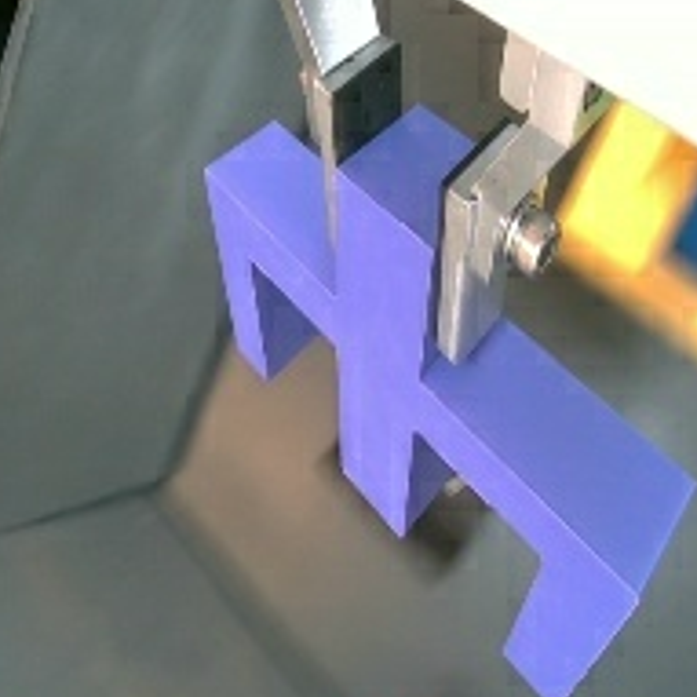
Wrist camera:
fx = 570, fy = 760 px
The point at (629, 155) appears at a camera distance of 13.5 inches.
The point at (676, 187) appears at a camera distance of 13.1 inches.
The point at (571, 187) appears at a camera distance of 16.0 inches.
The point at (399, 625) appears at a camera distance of 18.2 inches.
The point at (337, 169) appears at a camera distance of 5.5 inches.
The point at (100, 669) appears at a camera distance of 19.3 inches.
